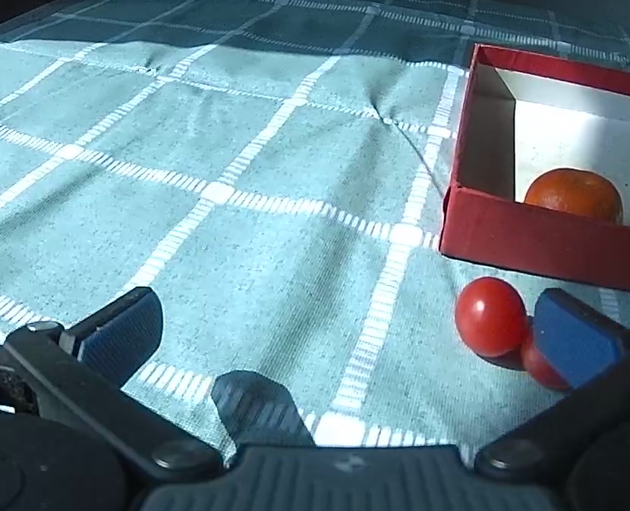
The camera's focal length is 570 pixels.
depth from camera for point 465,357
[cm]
19.3
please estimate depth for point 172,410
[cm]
16.8
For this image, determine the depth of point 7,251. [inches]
8.5
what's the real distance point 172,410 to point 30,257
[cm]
9.8
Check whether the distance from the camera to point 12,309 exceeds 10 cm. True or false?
true
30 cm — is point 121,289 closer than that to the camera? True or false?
true
